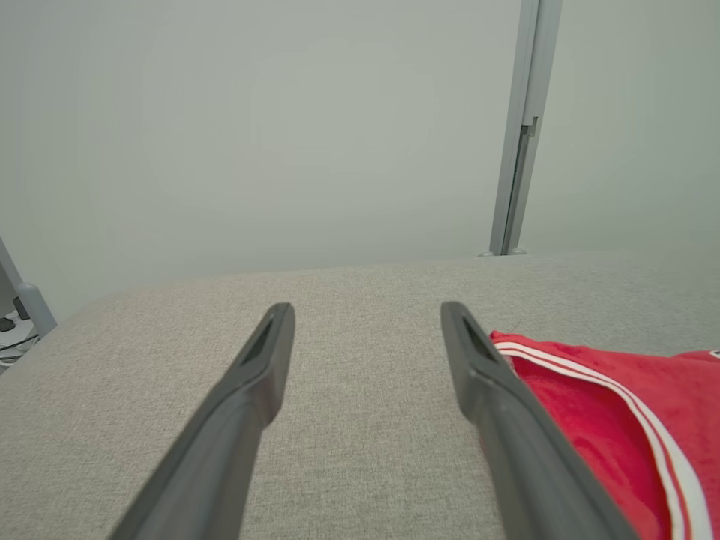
- depth from camera for the spot at pixel 589,151
(in mm) Number only.
= 695
- How far does the spot at pixel 439,400 lie from the point of view of this shot? (in mm) Number only.
= 245
- Please determine how far apart the spot at pixel 575,181 and the spot at pixel 79,57 are. (in mm) Number only.
= 893
- I'm trying to figure out if the spot at pixel 580,229 or the spot at pixel 79,57 is closer to the camera. Which?
= spot at pixel 79,57
